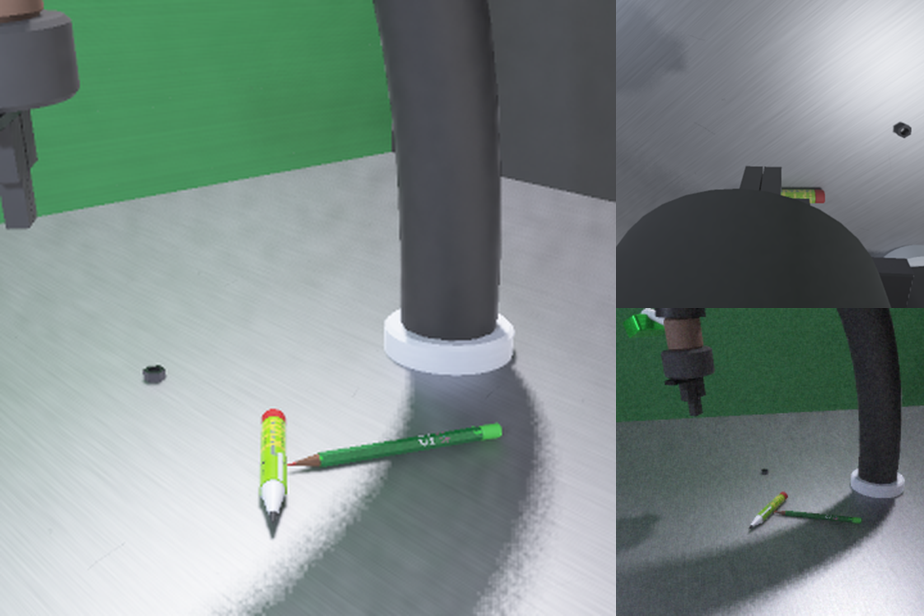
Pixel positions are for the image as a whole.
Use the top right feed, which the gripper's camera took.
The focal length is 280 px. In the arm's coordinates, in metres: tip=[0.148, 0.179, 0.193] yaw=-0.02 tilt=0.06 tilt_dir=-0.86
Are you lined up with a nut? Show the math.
Nut: pixel (905, 133)
Spot straight below the gripper: (769, 89)
Offset right in the picture ≈ 0.137 m
Offset up in the picture ≈ -0.043 m
Picture right, in the arm's axes = (cos(yaw), sin(yaw)) = (cos(-0.02), sin(-0.02)) = (1.000, -0.020)
Picture up, in the arm's axes = (-sin(yaw), cos(yaw)) = (0.020, 1.000)
Move = offset right · picture right + offset up · picture up = 0.137 · (1.000, -0.020) + (-0.043) · (0.020, 1.000) = (0.136, -0.046) m
New position = tip + move = (0.148, 0.179) + (0.136, -0.046) = (0.284, 0.133) m
Distance to move = √(0.136² + (-0.046)²) = 0.144 m
Lined up (within 0.02 m)? 0.144 ≥ 0.02, so no
